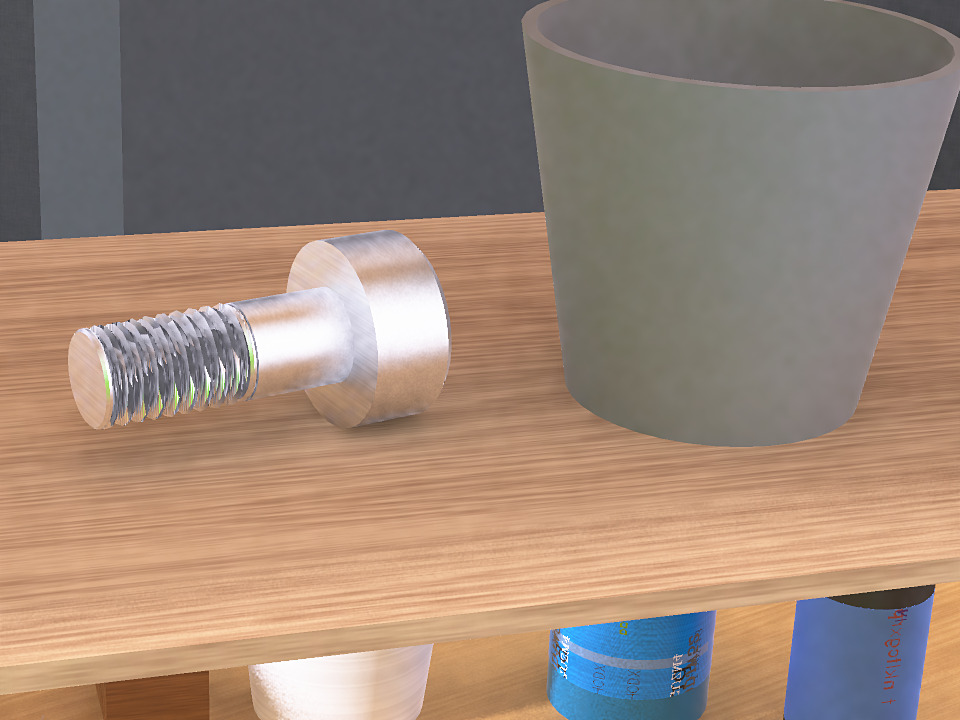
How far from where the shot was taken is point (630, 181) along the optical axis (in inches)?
15.60

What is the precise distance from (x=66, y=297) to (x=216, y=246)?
5.0cm

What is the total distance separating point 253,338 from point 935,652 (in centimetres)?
45.4

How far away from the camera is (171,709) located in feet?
2.309

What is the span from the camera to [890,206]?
402 mm

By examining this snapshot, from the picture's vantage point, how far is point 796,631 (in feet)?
2.259

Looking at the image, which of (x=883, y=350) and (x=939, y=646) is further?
(x=939, y=646)

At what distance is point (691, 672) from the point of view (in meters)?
0.715

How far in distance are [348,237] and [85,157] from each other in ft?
3.578

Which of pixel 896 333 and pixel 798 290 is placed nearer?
pixel 798 290

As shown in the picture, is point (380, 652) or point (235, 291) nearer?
point (235, 291)

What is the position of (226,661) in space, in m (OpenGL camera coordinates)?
(-0.042, -0.049, -0.340)

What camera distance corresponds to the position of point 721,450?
418 mm

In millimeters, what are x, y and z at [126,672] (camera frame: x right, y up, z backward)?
(-57, -50, -335)

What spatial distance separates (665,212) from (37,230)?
2879 millimetres

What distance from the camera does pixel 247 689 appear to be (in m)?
0.734

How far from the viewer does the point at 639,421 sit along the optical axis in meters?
0.423
